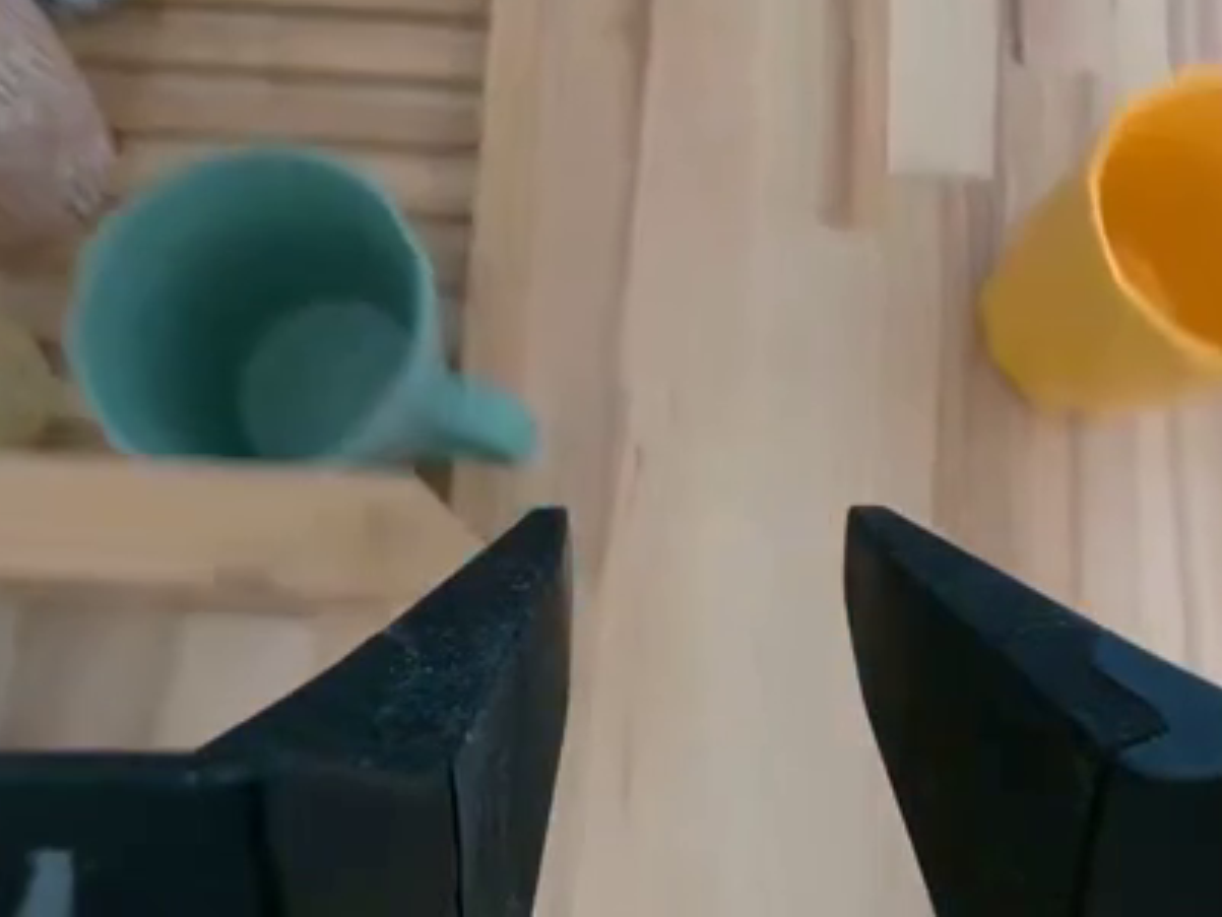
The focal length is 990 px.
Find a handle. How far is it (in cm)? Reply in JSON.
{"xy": [489, 431], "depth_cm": 25.2}
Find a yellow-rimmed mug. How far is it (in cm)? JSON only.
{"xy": [1205, 266], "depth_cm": 33.3}
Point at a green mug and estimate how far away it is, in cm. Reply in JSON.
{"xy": [251, 333], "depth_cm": 32.1}
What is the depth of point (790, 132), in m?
0.37
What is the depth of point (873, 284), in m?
0.36
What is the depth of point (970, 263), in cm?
36.3
